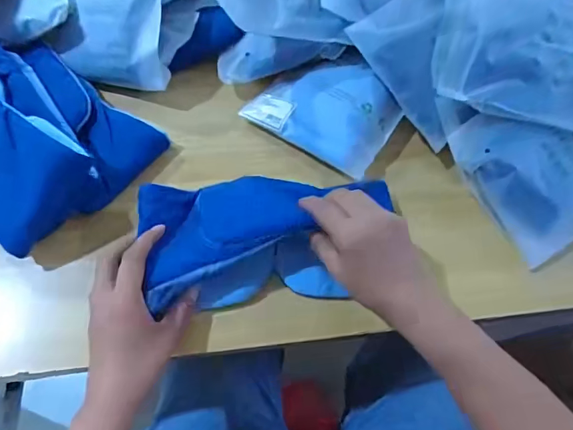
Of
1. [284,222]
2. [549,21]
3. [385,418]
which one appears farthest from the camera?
[385,418]

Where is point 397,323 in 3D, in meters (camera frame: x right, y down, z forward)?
(0.090, 0.088, 0.320)

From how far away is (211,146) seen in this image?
0.456 meters

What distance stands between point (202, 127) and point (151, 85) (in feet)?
0.242

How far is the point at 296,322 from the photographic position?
0.490m

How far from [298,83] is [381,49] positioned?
10.2cm

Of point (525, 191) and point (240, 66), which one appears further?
point (240, 66)

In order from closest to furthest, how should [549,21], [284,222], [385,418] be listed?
[284,222]
[549,21]
[385,418]

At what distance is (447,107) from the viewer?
437mm

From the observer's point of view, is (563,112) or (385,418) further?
(385,418)

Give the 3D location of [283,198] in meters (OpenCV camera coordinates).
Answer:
(-0.003, -0.016, 0.379)

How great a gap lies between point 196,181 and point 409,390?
0.375 meters

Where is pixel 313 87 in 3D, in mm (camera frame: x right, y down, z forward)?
(32, -150, 465)

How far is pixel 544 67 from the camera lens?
40.1 cm

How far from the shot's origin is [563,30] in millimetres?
406

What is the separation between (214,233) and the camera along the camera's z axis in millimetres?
357

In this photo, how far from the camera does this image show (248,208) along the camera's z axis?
0.375 meters

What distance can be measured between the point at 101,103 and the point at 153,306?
0.787 ft

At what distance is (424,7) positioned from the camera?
45.5 centimetres

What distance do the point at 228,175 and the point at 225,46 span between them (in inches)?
7.03

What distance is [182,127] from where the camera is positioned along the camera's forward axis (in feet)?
1.535

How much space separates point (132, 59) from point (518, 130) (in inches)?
16.95

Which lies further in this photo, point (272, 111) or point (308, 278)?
point (272, 111)
